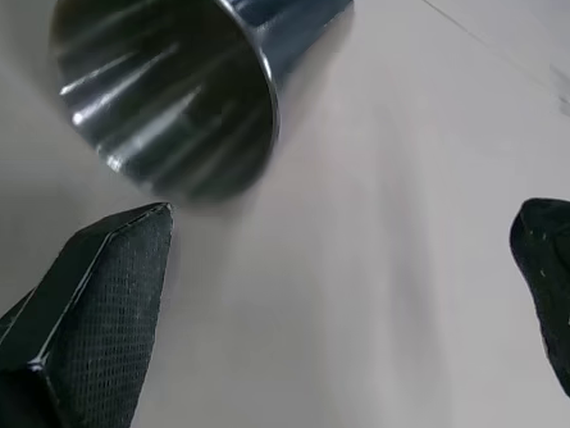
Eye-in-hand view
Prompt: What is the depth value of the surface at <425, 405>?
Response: 15.3 centimeters

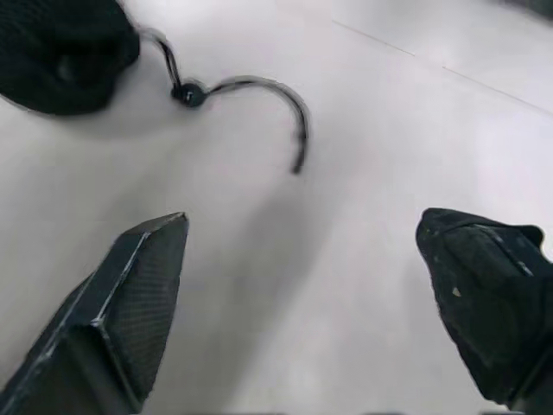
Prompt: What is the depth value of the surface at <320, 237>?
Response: 16.5 centimeters

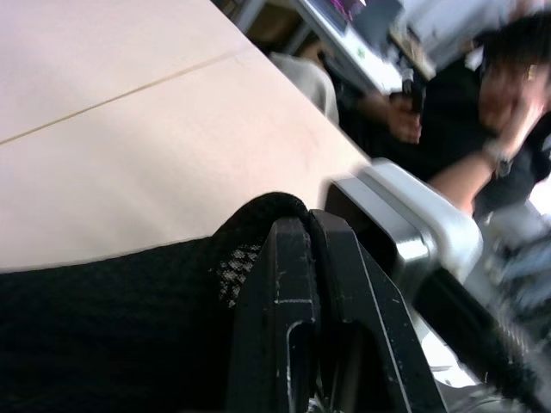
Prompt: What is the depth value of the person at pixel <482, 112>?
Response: 85.2 centimeters

